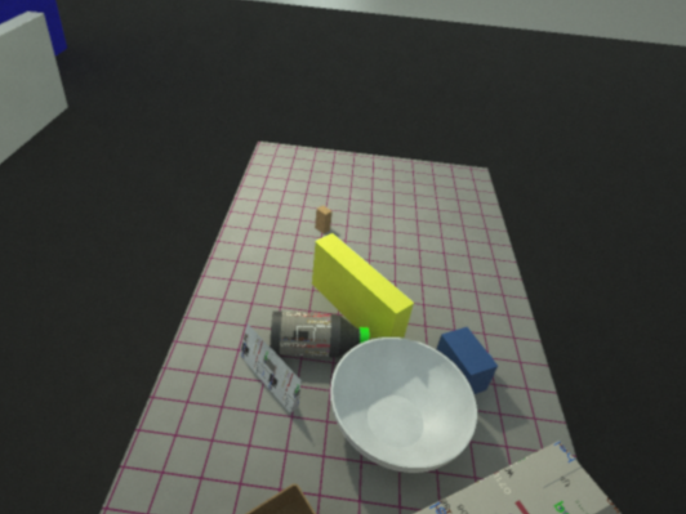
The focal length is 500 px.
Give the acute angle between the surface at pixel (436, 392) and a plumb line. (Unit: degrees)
52°
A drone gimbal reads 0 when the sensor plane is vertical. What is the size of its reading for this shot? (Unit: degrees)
41°
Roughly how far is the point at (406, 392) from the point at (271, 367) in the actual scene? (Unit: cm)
20.3cm
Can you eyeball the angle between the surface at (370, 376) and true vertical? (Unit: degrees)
54°
